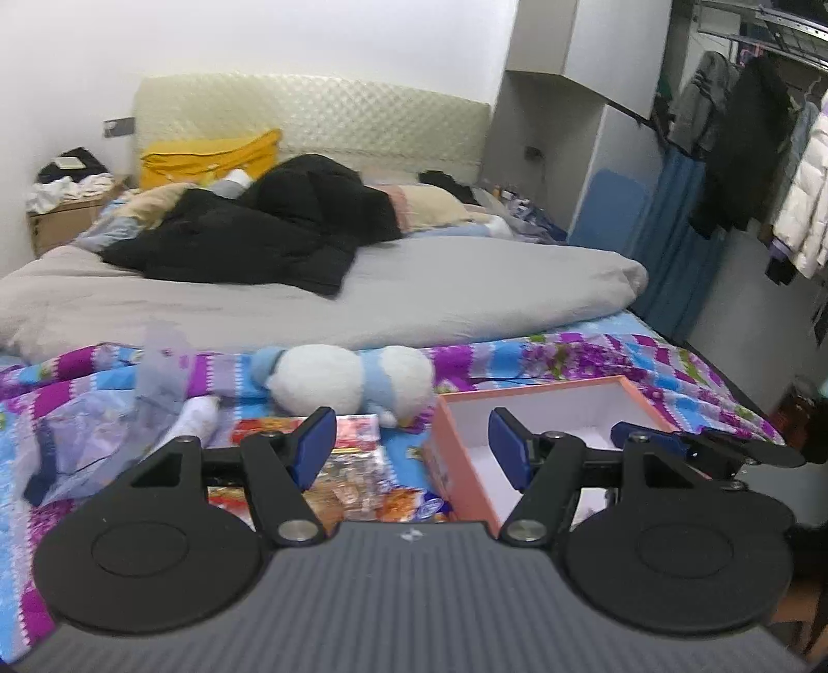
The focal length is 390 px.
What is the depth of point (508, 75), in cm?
180.3
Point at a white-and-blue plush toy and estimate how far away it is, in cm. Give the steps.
Position in the image: (389, 382)
Opposite edges: (259, 383), (432, 387)
Apparent span = sqrt((432 - 259)^2 + (387 - 383)^2) = 173 px
Physical span: about 25.2 cm
Distance from the camera = focal length * physical span / apparent span = 390 * 25.2 / 173 = 56.8 cm
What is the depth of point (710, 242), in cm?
182.6
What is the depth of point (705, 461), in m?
0.178
